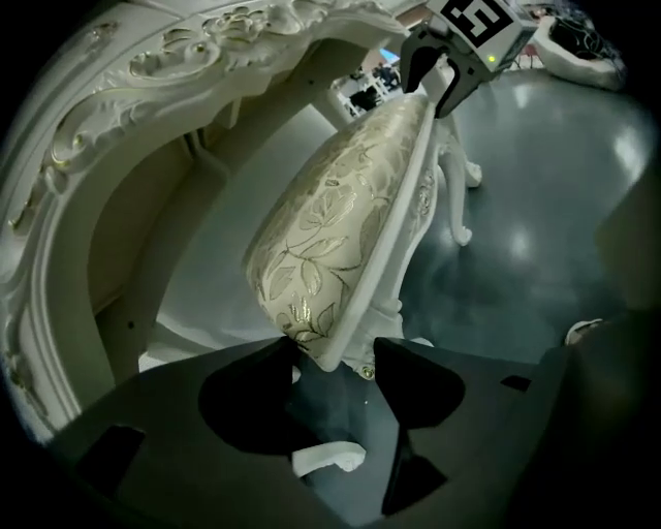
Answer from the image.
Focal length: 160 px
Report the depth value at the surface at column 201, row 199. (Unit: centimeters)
31.4 centimeters from the camera.
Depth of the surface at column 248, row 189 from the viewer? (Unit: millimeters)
396 millimeters.
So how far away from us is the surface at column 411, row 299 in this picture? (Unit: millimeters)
About 435 millimeters.
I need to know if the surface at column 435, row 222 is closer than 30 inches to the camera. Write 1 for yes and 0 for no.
1
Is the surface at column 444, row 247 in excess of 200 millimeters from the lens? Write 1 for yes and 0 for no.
1
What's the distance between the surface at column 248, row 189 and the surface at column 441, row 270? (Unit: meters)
The distance is about 0.619 meters.
